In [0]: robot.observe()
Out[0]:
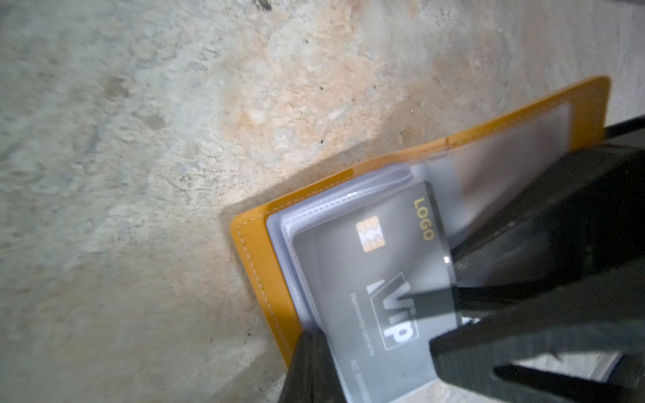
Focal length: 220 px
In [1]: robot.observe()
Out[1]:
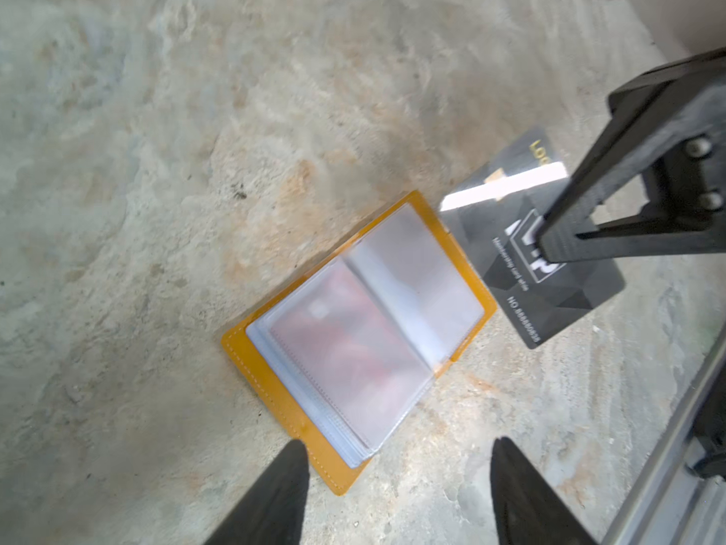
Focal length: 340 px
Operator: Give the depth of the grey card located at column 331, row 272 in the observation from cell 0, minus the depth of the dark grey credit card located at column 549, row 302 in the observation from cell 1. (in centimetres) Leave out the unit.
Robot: -8.0
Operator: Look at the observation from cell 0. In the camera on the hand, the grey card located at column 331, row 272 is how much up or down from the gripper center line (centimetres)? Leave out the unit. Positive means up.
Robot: 3.3
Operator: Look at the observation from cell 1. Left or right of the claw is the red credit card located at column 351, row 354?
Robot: left
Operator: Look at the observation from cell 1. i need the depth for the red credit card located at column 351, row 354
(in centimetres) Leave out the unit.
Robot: 19.9
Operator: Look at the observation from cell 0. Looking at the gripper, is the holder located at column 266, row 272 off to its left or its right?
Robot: left
